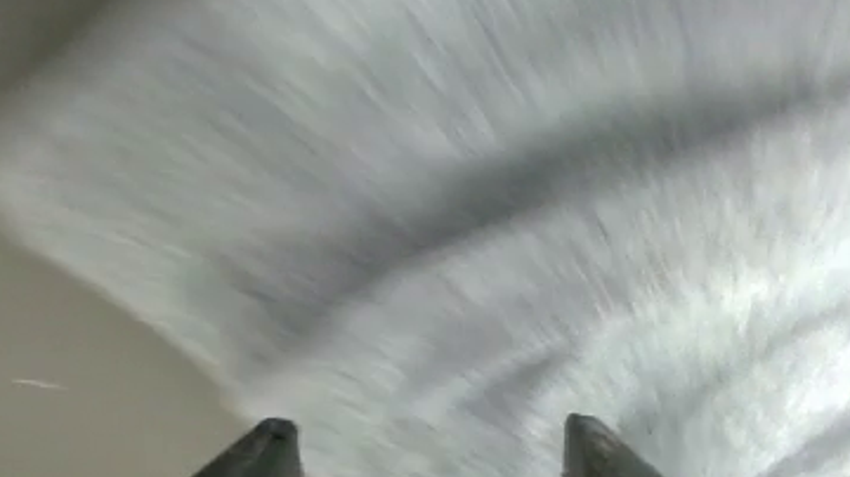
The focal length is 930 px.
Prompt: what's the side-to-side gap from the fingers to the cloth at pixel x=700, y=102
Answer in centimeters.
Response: right 4.8 centimetres

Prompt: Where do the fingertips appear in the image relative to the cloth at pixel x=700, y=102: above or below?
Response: below

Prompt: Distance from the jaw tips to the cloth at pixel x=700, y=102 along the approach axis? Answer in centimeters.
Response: 5.2 centimetres

